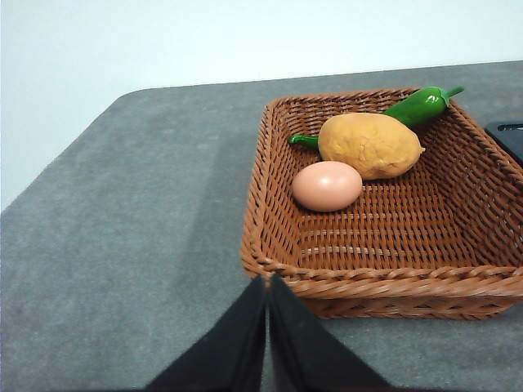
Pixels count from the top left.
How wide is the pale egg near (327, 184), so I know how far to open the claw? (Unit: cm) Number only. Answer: 5.9
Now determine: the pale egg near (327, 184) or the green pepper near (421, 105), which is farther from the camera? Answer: green pepper
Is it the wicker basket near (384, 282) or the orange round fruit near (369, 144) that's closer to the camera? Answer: wicker basket
